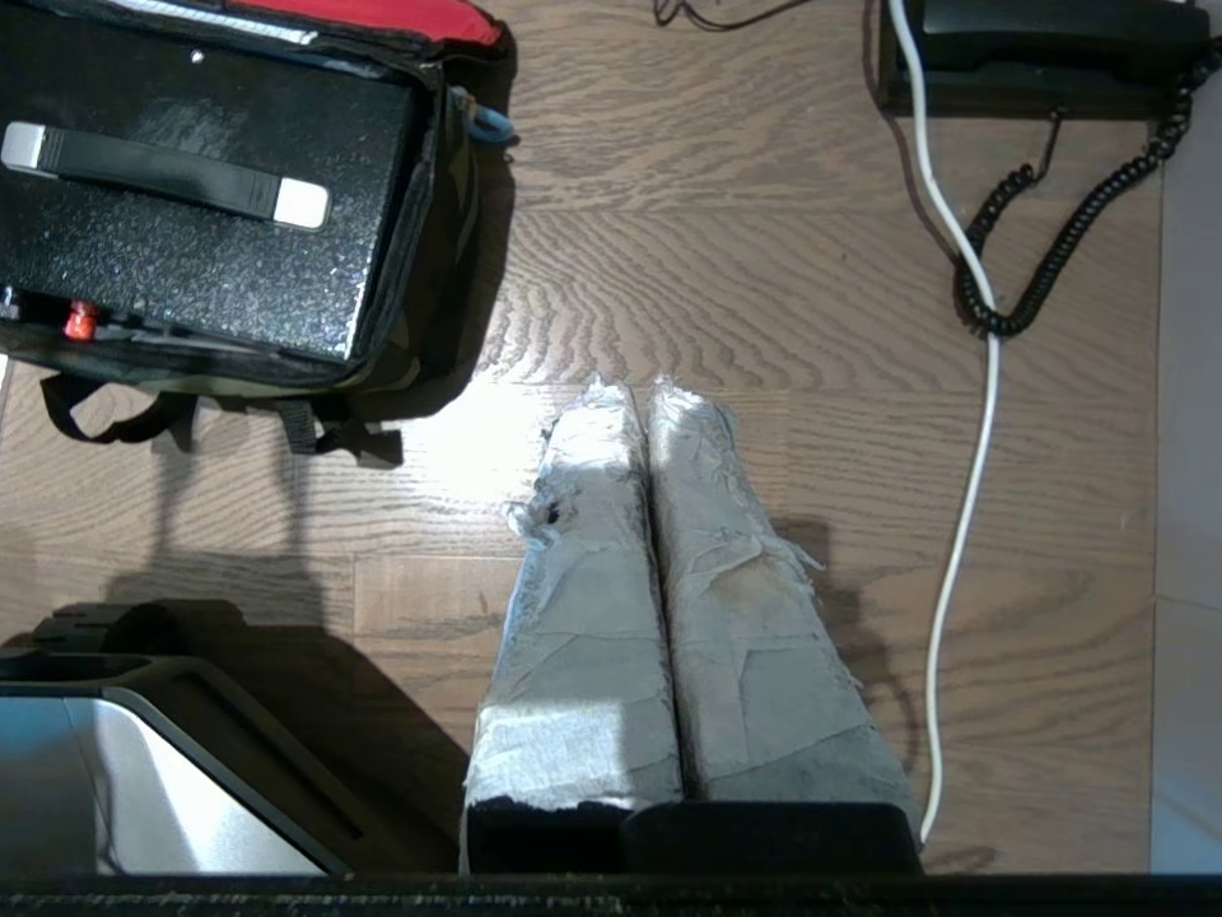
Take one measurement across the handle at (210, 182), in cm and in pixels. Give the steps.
Actual size ≈ 19.8 cm
Opposite edges: (2, 141), (328, 206)
Size in the image = sqrt((328 - 2)^2 + (206 - 141)^2) = 332 px
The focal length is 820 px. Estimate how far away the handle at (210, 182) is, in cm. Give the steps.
Distance = focal length * actual size / size in the image = 820 * 19.8 / 332 = 48.9 cm
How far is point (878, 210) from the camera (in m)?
0.629
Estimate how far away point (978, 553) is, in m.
0.619
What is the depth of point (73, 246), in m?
0.488
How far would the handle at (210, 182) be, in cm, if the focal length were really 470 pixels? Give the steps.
Distance = focal length * actual size / size in the image = 470 * 19.8 / 332 = 28.0 cm
